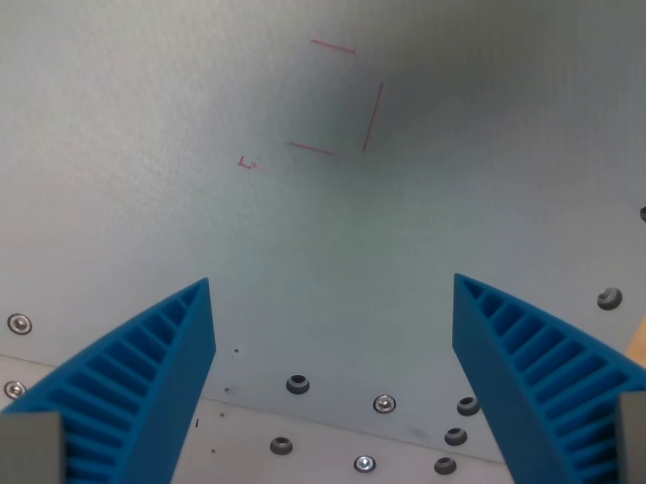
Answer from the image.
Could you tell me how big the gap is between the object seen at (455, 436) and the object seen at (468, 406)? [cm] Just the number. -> 1.3
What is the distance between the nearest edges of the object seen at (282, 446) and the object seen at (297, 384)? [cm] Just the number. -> 4.2
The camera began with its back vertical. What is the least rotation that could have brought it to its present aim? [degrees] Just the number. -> 68
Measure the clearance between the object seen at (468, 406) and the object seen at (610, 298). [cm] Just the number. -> 11.5
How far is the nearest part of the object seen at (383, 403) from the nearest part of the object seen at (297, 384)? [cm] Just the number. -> 5.2
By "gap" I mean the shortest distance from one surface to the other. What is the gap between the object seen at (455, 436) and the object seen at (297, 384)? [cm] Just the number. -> 11.6
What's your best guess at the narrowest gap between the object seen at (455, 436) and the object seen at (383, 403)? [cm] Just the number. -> 4.9
